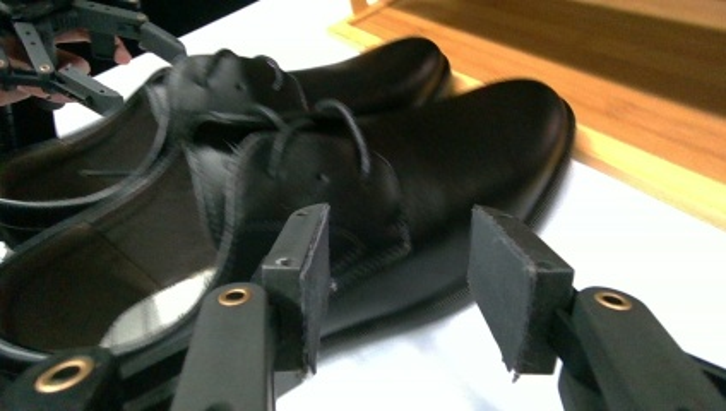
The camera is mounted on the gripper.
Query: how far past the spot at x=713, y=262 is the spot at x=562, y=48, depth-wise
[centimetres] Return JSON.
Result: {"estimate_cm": 12.6}
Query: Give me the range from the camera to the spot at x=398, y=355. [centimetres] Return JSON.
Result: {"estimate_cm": 17.6}
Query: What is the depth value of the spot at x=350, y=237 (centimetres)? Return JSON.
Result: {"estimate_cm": 14.9}
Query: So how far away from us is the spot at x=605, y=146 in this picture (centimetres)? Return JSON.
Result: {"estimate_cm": 21.6}
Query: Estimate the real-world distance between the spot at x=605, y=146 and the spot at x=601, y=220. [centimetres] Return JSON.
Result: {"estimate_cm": 5.0}
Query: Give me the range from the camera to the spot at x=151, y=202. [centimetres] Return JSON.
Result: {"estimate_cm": 17.1}
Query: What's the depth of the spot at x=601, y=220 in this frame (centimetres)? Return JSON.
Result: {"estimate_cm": 19.6}
